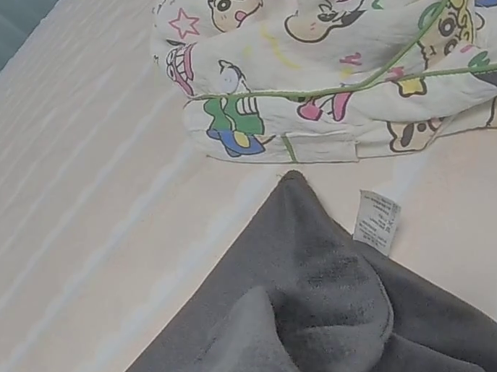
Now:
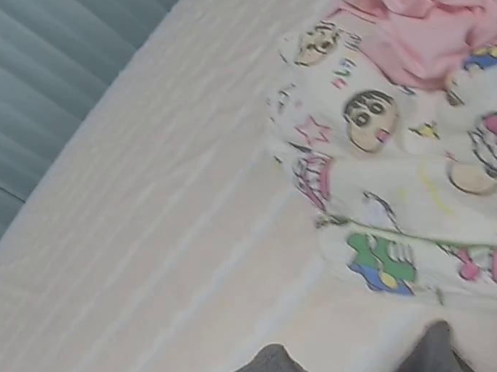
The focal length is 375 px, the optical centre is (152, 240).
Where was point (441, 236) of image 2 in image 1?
[287, 90]
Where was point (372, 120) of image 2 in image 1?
[232, 4]
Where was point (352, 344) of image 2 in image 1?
[214, 208]
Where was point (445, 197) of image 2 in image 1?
[286, 51]
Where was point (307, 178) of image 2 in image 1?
[175, 63]
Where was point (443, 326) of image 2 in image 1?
[297, 177]
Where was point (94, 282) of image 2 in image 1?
out of view
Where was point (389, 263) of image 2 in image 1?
[239, 119]
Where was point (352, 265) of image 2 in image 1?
[210, 132]
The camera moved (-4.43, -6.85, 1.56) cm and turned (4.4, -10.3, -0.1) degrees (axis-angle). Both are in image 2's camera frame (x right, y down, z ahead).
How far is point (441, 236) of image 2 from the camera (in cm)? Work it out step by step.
Same point in image 1: (287, 90)
Lens distortion: too large to triangulate
Estimated depth ~ 17.1 cm
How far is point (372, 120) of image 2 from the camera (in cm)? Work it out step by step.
Same point in image 1: (232, 4)
Lens distortion: too large to triangulate
Estimated depth ~ 21.6 cm
